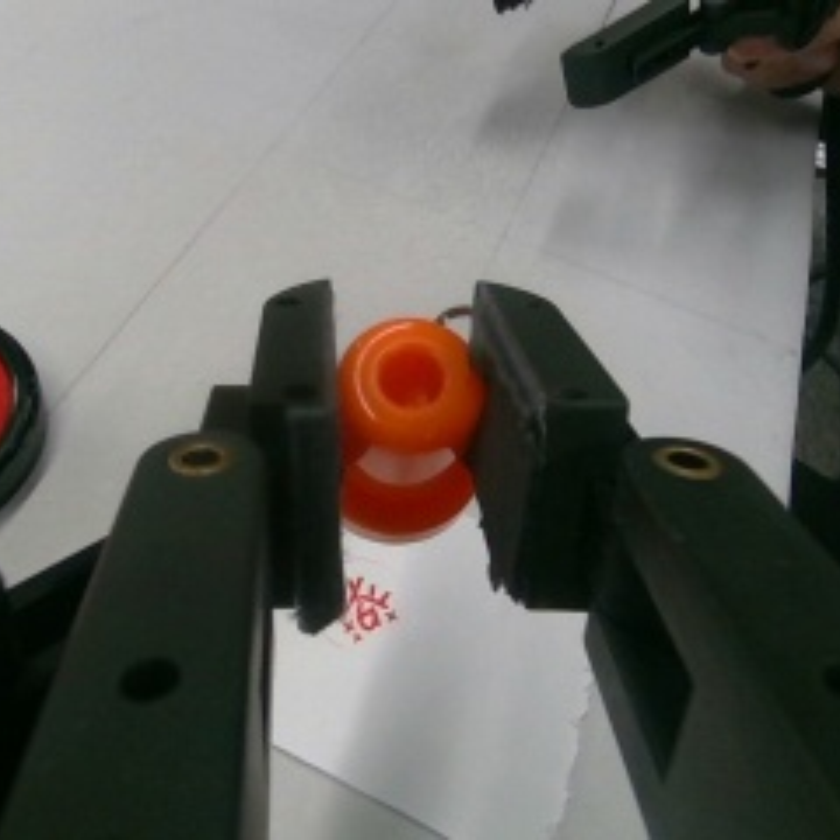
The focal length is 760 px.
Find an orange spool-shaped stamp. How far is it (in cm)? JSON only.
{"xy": [407, 379], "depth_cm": 10.1}
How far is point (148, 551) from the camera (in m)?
0.062
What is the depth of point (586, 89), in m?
0.244
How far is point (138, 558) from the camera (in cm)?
6.1
